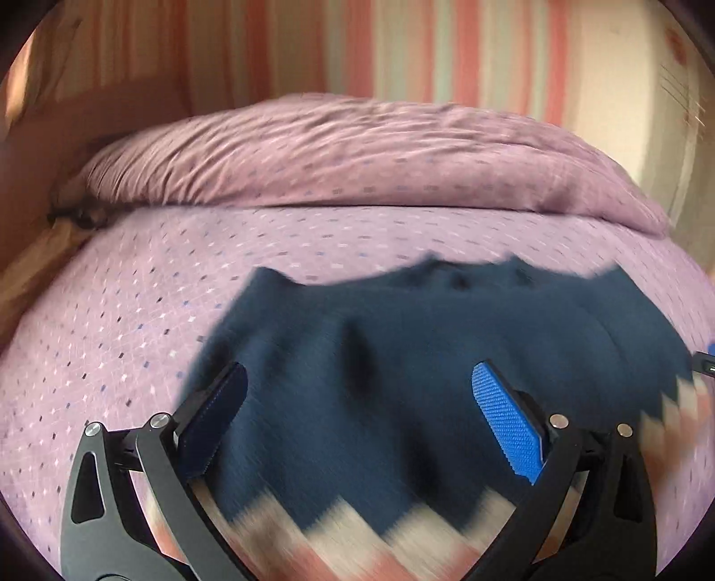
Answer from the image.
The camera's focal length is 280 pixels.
Of the spot at pixel <242, 133> and the spot at pixel <500, 333>, the more distant from the viewpoint is the spot at pixel <242, 133>.
Between the spot at pixel <318, 414> and the spot at pixel <378, 299>, the one lying at greater depth is the spot at pixel <378, 299>.
The camera is separated from the spot at pixel <313, 64> by 102.5 centimetres.
From the spot at pixel <313, 64> to the spot at pixel <242, 133> it is 96.2 centimetres.
Of the spot at pixel <323, 223> and the spot at pixel <253, 478>, the lower depth value goes to the spot at pixel <253, 478>.
Measured in 3D, the distance from the spot at pixel <500, 333> to the spot at pixel <378, 299> is 11.3 centimetres.
The real-world distance between the spot at pixel <318, 414> and the spot at pixel <253, 478> is approximately 6.0 centimetres.
